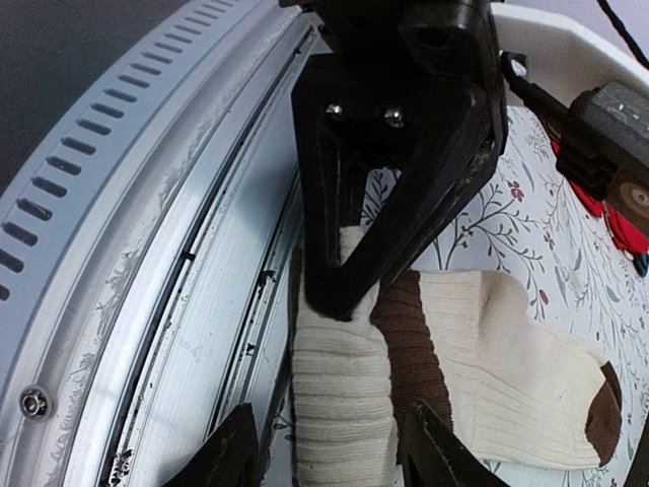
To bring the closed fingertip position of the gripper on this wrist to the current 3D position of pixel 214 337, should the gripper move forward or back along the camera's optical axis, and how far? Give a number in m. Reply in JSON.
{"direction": "forward", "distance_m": 0.018}

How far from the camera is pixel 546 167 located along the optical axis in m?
0.28

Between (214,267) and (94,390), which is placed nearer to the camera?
(94,390)

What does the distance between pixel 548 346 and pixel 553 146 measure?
24.0 centimetres

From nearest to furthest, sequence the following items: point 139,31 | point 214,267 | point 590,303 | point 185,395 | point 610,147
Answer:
1. point 610,147
2. point 185,395
3. point 214,267
4. point 139,31
5. point 590,303

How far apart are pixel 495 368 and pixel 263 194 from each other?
131mm

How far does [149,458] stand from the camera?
3.34 inches

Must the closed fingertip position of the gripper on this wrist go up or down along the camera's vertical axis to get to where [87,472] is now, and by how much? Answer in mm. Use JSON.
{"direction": "down", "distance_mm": 20}

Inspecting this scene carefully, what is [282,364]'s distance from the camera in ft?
0.38

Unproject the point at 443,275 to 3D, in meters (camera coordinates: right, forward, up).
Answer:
(0.054, 0.152, -0.016)

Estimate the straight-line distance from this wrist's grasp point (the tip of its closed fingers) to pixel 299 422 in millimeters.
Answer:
12

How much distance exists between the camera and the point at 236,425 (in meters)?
0.08

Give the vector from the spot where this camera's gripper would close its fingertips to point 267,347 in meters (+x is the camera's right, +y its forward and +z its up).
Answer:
(-0.022, 0.024, 0.015)

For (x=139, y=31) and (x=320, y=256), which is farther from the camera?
(x=139, y=31)

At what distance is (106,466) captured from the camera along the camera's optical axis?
0.08 metres

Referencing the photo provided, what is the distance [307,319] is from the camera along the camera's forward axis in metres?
0.11

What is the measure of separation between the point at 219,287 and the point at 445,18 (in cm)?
10.9

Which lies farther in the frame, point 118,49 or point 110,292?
point 118,49

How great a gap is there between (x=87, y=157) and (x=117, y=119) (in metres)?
0.02

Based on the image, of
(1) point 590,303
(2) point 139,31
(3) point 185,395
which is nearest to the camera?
(3) point 185,395

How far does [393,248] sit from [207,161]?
88mm

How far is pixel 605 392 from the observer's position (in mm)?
160

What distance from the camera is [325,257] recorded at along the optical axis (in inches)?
4.14

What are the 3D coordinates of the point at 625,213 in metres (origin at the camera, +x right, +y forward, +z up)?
(0.097, 0.082, 0.009)

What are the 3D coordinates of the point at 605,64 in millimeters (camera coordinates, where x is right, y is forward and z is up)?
(82, 69, 52)

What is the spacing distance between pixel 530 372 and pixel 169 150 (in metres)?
0.20

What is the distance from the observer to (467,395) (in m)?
0.13
